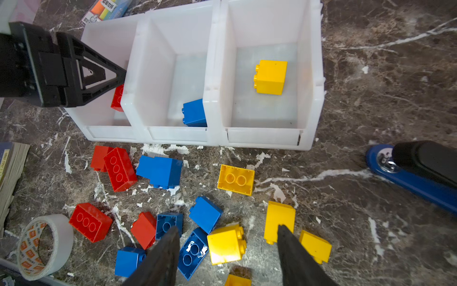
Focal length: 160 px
<question>Which side of the blue stapler, left or right from the camera's view, can a gripper come in from sideways with no risk of bumping the yellow square lego near (226,245)?</question>
<answer>right</answer>
<question>If this image were projected onto a thin translucent screen, which side of the blue stapler would the yellow square lego near (226,245) seem to be on, left or right, to someone standing behind the screen?</question>
<answer>right</answer>
<question>Suppose you tipped the photo onto its side so its top edge faced right. Which of the yellow square lego near (226,245) or the blue stapler would sit nearer the left edge?</question>
<answer>the yellow square lego</answer>
